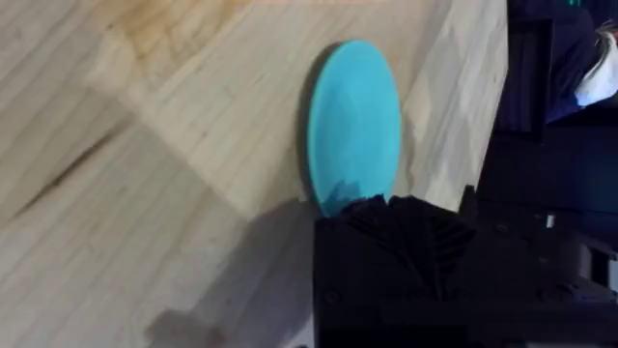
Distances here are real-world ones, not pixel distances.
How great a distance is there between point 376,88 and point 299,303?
5.43 inches

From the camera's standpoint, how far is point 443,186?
407mm

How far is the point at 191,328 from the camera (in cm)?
13.0

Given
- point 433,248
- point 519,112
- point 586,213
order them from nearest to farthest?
point 433,248, point 519,112, point 586,213

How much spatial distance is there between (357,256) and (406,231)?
0.032 meters

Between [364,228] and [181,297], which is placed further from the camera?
[364,228]

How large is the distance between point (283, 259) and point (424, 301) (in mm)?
72

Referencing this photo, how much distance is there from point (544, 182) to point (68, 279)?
2470 mm

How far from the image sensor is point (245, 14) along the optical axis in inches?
5.49

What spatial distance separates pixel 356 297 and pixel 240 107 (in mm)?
85

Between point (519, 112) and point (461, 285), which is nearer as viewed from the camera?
point (461, 285)

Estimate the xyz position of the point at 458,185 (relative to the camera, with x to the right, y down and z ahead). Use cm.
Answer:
(20.1, 1.0, 46.6)

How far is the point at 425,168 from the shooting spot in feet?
1.138

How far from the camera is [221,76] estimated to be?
132 millimetres

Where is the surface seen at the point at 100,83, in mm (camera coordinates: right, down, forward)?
(-57, -26, 98)

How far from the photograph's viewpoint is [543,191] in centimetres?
208.2

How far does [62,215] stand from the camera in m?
0.092

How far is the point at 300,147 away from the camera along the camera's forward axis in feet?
0.578

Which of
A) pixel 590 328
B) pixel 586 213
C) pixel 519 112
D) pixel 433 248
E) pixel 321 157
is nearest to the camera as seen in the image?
pixel 590 328

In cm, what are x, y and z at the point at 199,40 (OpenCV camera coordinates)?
(-3.7, -4.8, 12.3)

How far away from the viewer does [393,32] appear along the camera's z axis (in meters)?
0.257

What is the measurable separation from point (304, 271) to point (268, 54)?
4.32 inches

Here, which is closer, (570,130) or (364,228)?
(364,228)
